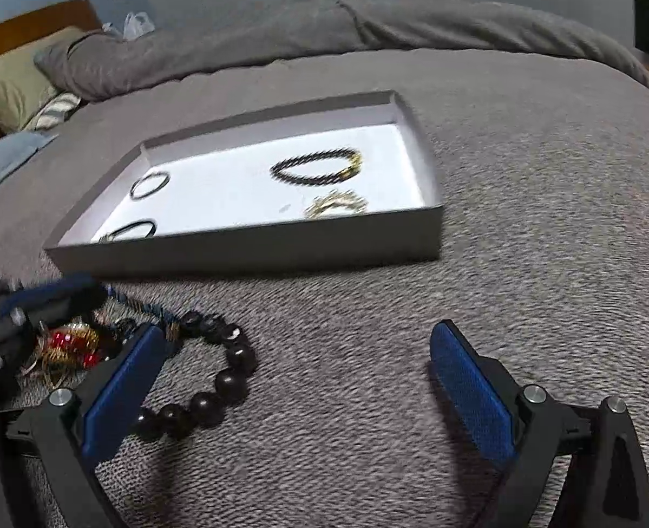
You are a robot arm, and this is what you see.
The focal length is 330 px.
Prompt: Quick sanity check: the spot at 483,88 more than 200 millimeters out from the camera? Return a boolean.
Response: true

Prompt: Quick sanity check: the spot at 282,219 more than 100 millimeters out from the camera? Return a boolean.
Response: true

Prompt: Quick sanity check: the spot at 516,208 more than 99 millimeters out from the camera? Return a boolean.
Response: true

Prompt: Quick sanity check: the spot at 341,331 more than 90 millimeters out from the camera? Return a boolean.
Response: true

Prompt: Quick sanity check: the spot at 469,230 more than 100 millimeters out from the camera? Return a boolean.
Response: true

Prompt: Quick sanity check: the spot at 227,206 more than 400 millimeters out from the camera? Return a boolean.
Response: false

